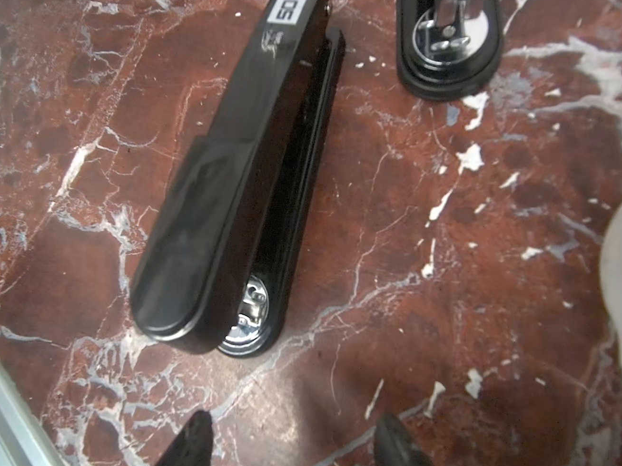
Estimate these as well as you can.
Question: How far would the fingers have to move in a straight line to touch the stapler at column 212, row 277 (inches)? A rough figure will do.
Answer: 2 inches

